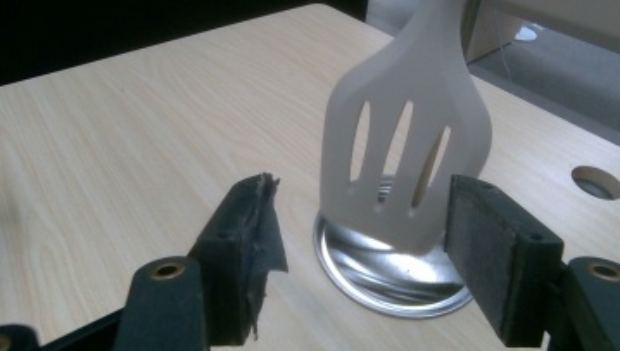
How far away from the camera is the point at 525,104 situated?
475mm

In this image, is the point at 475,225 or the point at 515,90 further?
the point at 515,90

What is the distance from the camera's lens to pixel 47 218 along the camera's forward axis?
1.089 feet

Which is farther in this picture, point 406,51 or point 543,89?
point 543,89

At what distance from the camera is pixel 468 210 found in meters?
0.089

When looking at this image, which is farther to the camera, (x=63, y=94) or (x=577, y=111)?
(x=577, y=111)

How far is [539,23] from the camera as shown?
1.492 m

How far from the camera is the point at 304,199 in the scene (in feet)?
1.150

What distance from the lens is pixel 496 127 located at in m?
0.436

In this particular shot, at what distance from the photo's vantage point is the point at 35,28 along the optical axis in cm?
61.0

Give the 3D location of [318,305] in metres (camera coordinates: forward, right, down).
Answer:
(0.276, 0.007, 0.095)

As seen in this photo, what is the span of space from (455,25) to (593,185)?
349 mm

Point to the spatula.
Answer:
(410, 132)

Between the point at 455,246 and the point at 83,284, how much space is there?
288 mm

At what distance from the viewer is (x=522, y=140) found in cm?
41.7

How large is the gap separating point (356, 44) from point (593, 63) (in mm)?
2111

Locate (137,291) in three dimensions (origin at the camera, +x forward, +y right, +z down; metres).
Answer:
(0.062, -0.028, 0.019)

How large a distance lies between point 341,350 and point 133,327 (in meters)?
0.226
